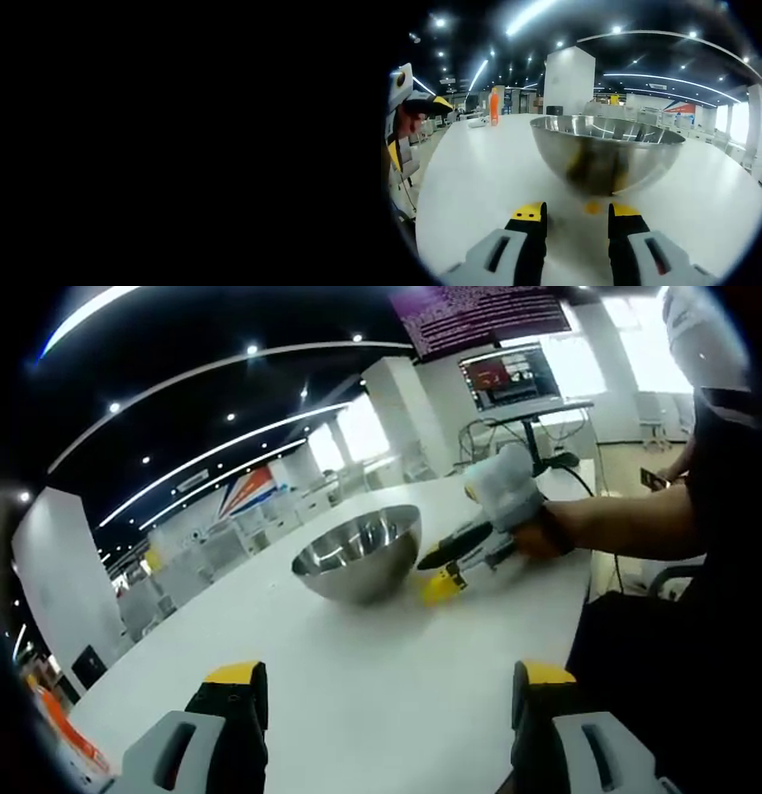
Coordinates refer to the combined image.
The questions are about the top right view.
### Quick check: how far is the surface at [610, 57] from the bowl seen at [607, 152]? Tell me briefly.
Approximately 448.8 centimeters.

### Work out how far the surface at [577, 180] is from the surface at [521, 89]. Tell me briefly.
651.3 centimeters

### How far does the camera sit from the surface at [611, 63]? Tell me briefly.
That's 377.8 centimeters.

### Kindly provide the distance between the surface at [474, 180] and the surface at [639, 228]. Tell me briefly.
The distance is about 22.8 centimeters.

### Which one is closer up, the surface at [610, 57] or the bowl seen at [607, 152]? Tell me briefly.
The bowl seen at [607, 152], it seems.

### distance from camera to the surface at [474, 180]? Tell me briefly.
The surface at [474, 180] sits about 15.1 centimeters away.

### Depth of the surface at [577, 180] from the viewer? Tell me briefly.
The surface at [577, 180] sits about 10.0 centimeters away.

